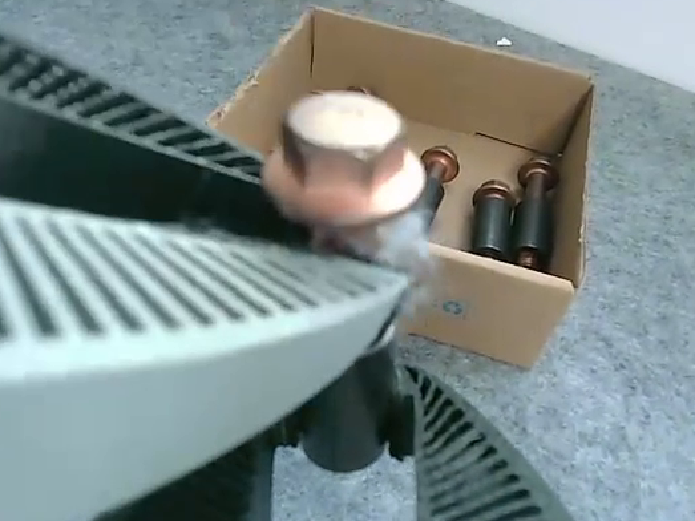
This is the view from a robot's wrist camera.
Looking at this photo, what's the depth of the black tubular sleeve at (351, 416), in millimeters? I'd estimate 105 mm.
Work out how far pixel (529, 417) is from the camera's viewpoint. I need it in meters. 0.225 m from the camera.
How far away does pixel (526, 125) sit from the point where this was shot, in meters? That's 0.322 m.
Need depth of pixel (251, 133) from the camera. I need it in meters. I'd say 0.288 m.
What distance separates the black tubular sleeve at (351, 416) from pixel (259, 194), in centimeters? About 4.3 cm, straight-line.
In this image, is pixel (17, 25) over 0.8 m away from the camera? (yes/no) No
